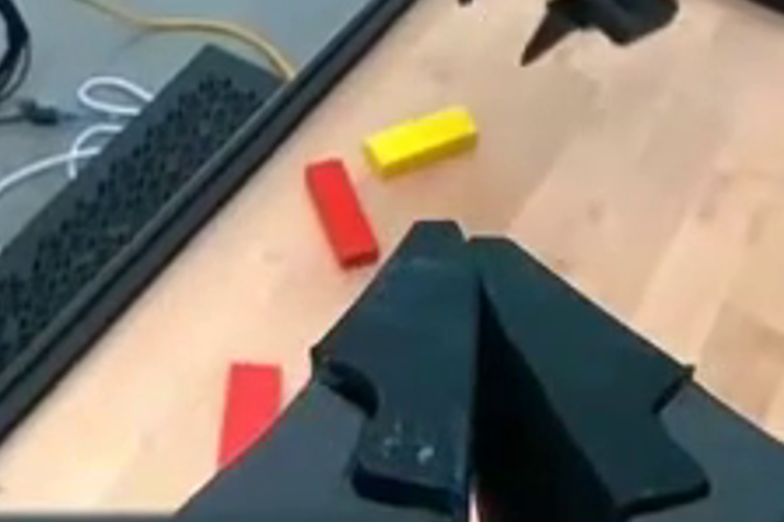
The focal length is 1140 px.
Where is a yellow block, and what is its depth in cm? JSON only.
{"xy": [432, 138], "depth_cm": 77.5}
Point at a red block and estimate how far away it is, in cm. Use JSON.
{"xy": [337, 208], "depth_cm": 73.0}
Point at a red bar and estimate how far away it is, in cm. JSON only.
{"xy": [253, 383], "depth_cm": 64.2}
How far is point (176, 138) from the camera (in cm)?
113.2
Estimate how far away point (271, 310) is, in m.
0.688
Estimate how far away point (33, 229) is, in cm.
104.8
